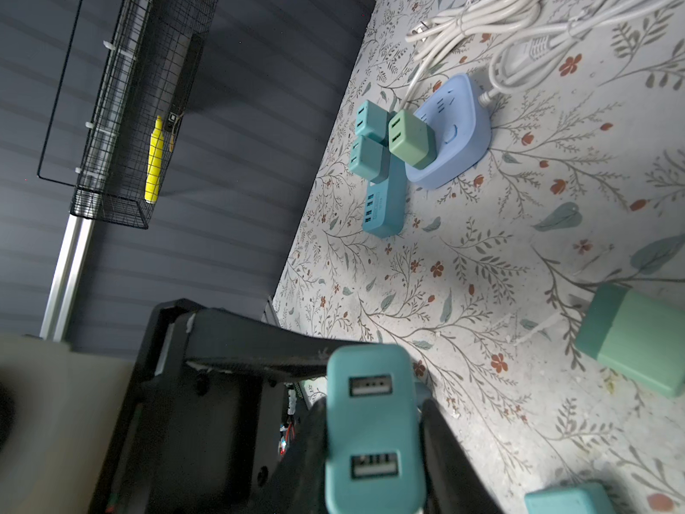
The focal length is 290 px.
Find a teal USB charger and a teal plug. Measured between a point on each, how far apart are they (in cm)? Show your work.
Teal USB charger: pixel (374, 478), depth ≈ 7.4 cm
Teal plug: pixel (368, 155), depth ≈ 35.5 cm
Gap in the image plane ≈ 16.2 cm
Depth gap = 35.5 - 7.4 = 28.1 cm
Total distance = √(gap in the image plane² + depth gap²) = √(16.2² + 28.1²) = 32.4 cm
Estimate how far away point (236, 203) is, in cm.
65.1
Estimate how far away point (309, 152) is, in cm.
69.4
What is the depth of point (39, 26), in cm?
44.5
